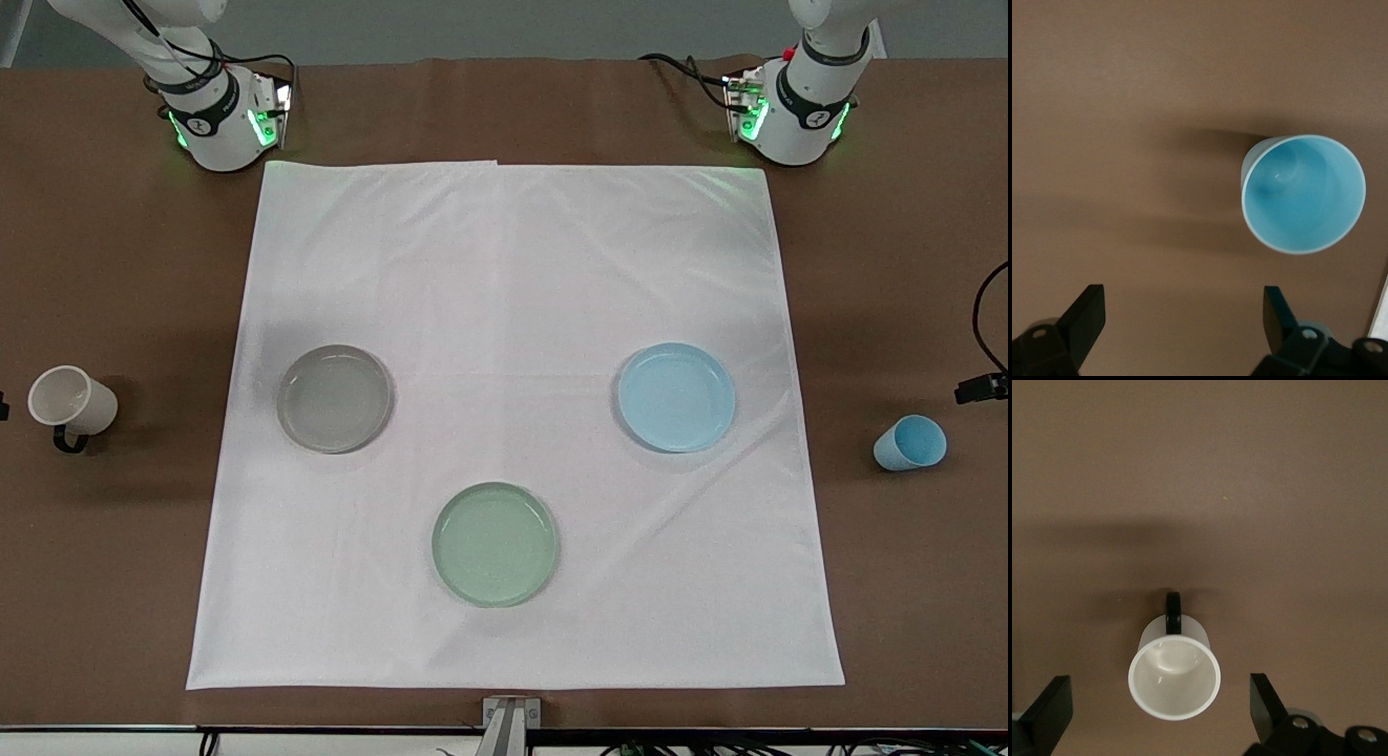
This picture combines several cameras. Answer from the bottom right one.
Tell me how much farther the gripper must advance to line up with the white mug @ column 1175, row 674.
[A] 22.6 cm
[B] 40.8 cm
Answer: A
